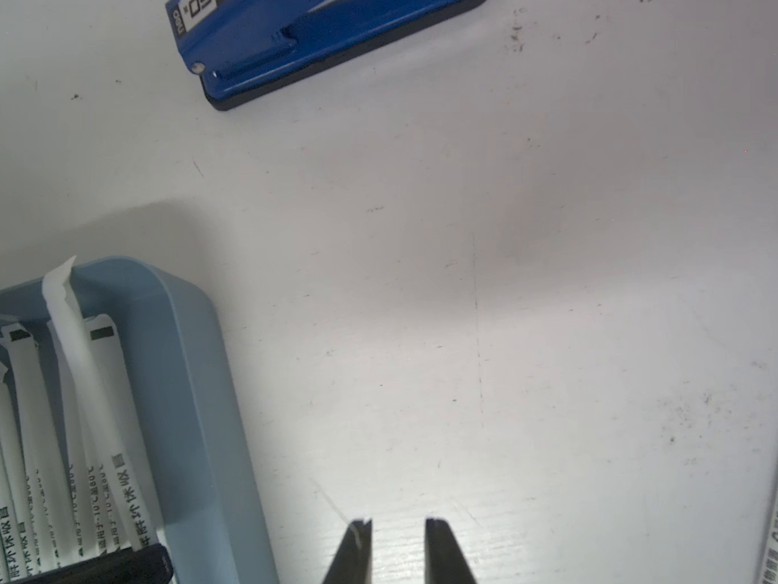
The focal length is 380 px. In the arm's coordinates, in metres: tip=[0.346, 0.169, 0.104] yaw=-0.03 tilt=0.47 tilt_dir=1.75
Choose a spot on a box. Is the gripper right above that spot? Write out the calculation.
Box: pixel (208, 397)
Going straight down, the gripper lands at: (408, 433)
Offset right in the image ~ -0.092 m
Offset up in the image ~ 0.017 m
Image right, in the arm's axes = (cos(yaw), sin(yaw)) = (cos(-0.03), sin(-0.03)) = (1.000, -0.030)
Image up, in the arm's axes = (-sin(yaw), cos(yaw)) = (0.030, 1.000)
Move = offset right * image right + offset up * image up = -0.092 * (1.000, -0.030) + 0.017 * (0.030, 1.000) = (-0.091, 0.020) m
Goal = tip + move = (0.346, 0.169) + (-0.091, 0.020) = (0.255, 0.189) m
Length of the move = sqrt((-0.091)**2 + 0.020**2) = 0.093 m
Lined up (within 0.02 m)? 0.093 >= 0.02, so no
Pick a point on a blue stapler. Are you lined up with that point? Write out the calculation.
Blue stapler: pixel (314, 32)
Going straight down, the gripper lands at: (408, 433)
Offset right in the image ~ -0.046 m
Offset up in the image ~ 0.178 m
Image right, in the arm's axes = (cos(yaw), sin(yaw)) = (cos(-0.03), sin(-0.03)) = (1.000, -0.030)
Image up, in the arm's axes = (-sin(yaw), cos(yaw)) = (0.030, 1.000)
Move = offset right * image right + offset up * image up = -0.046 * (1.000, -0.030) + 0.178 * (0.030, 1.000) = (-0.041, 0.179) m
Goal = tip + move = (0.346, 0.169) + (-0.041, 0.179) = (0.305, 0.348) m
Length of the move = sqrt((-0.041)**2 + 0.179**2) = 0.184 m
Lined up (within 0.02 m)? 0.184 >= 0.02, so no
